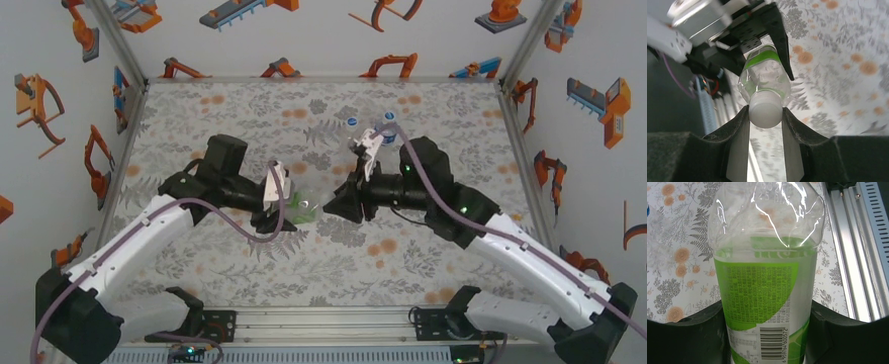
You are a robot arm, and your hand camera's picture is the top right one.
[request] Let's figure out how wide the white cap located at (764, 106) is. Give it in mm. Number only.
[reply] 30
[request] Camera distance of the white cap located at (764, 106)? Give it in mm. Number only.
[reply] 132
